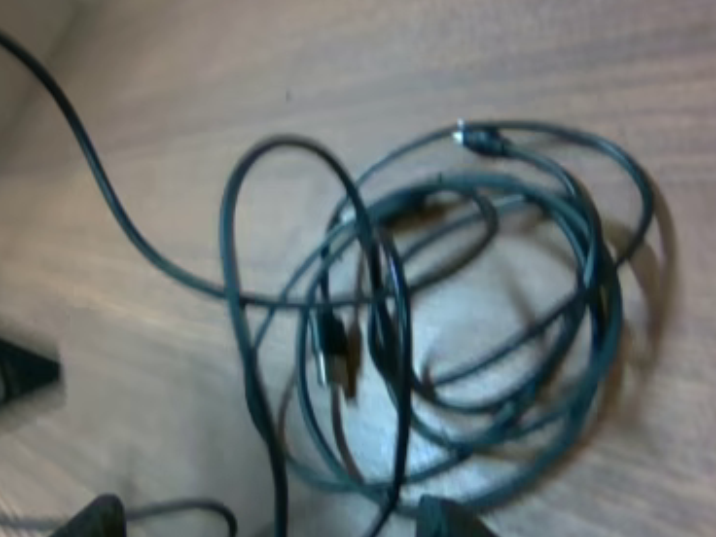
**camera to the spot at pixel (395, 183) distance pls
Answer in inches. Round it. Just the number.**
11

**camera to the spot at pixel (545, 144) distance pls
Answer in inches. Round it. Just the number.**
10

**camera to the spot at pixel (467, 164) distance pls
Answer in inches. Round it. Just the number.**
10

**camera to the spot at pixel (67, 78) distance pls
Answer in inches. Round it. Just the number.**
26

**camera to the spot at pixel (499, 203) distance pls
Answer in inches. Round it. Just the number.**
10

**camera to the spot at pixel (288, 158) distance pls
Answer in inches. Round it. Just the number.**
13

